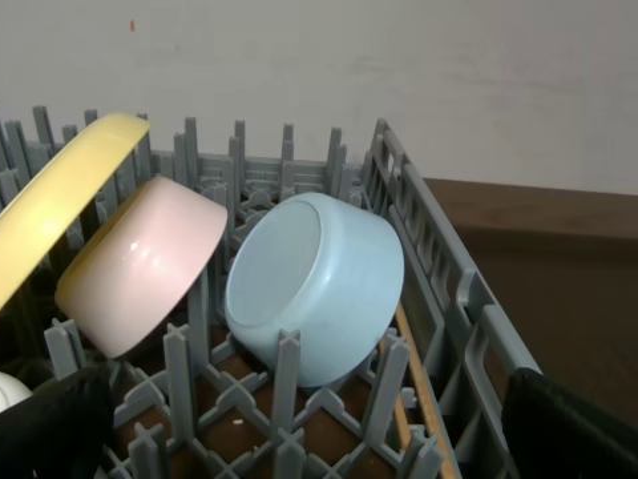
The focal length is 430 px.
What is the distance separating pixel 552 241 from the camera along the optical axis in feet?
1.59

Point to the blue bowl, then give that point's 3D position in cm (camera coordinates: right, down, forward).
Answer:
[313,288], at (-0.3, 2.4, 21.7)

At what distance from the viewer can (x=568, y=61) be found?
0.55 metres

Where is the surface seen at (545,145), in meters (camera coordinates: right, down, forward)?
(0.313, -0.130, 0.608)

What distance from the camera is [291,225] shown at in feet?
0.83

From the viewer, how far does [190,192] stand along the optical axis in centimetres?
26.2

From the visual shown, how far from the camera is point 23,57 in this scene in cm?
52.1

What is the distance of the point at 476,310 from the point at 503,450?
74 mm

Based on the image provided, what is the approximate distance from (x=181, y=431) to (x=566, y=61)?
60.1 cm

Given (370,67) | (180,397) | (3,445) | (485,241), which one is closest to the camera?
(3,445)

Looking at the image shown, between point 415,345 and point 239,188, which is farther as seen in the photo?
point 239,188

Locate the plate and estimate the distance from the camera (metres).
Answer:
(7, 260), 0.160 metres

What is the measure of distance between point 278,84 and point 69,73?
0.27 meters

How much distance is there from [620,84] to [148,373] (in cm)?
64.8

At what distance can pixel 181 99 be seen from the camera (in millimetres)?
554

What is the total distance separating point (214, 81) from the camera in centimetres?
54.6

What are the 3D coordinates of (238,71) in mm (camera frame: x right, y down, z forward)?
(-102, -212, 541)

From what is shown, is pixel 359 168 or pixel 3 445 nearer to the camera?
pixel 3 445

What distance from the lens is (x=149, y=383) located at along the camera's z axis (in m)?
0.25
